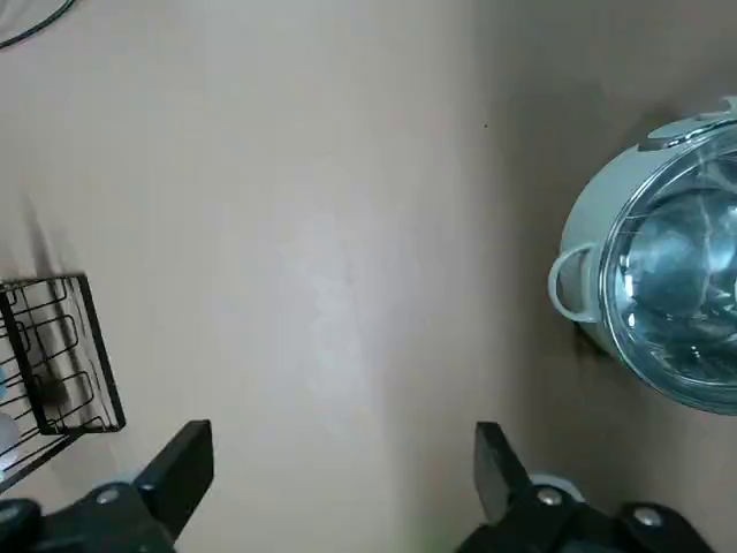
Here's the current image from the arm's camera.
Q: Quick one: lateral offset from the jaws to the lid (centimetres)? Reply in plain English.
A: The left/right gap between the gripper fingers and the lid measures 30.2 cm to the right.
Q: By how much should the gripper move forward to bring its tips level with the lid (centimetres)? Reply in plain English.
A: Along the gripper's pointing direction, the lid lies ahead of the fingertips by 29.7 cm.
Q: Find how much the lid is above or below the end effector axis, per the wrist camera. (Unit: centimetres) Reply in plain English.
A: From the hand camera's perspective, the lid is offset from the gripper centerline by 2.1 cm up.
